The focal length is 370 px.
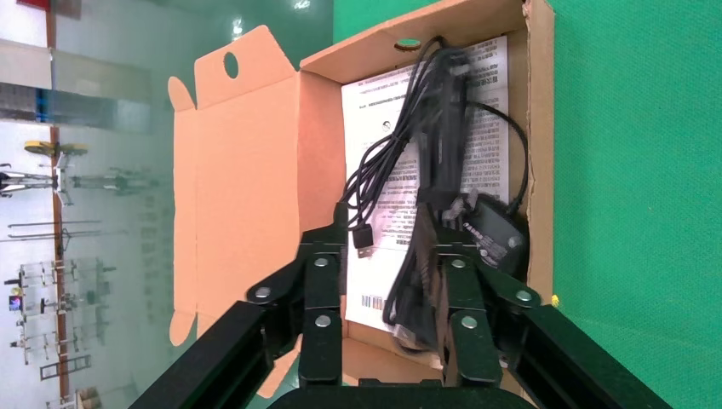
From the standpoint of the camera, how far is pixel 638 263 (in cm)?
17.6

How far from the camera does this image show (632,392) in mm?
76

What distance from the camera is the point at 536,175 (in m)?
0.18

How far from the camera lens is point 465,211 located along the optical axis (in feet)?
0.69

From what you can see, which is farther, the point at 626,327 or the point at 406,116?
the point at 406,116

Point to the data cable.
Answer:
(403, 279)

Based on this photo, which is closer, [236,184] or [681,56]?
[681,56]

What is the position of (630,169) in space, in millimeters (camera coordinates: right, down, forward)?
(129, -19, 176)

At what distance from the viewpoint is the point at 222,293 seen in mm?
370

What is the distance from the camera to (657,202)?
170mm

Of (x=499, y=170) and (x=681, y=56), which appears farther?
(x=499, y=170)

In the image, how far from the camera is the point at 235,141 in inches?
13.61

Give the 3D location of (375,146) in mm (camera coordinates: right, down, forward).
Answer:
(10, -47, 278)

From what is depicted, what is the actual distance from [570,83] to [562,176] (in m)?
0.05

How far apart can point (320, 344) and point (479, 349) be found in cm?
3.8

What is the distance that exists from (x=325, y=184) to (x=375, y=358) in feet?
0.46

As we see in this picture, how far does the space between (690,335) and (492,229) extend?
0.315 feet

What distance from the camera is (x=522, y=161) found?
0.683 ft
